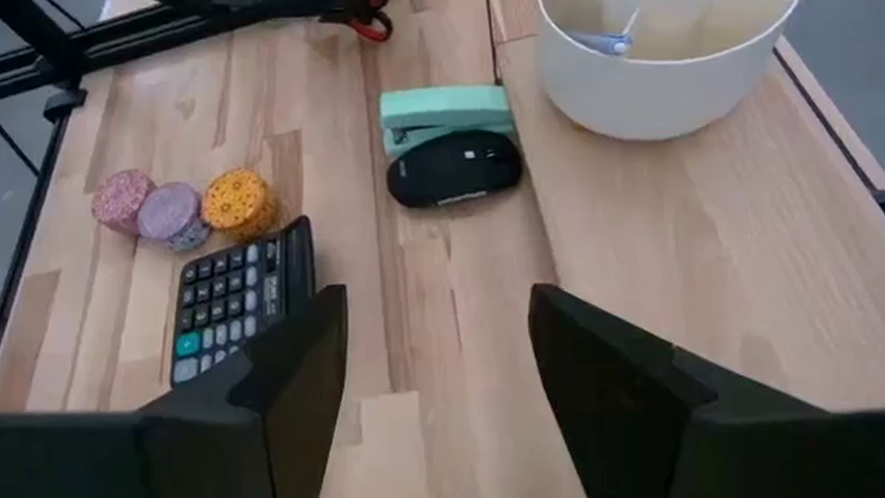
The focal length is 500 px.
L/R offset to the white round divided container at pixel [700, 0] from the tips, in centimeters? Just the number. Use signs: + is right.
17.2
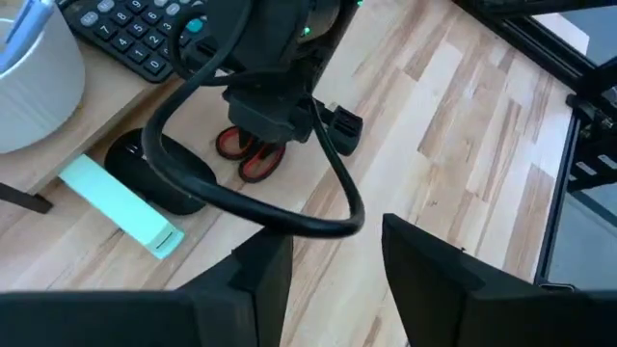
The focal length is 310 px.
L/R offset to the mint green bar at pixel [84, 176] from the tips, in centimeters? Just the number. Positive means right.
-22.5
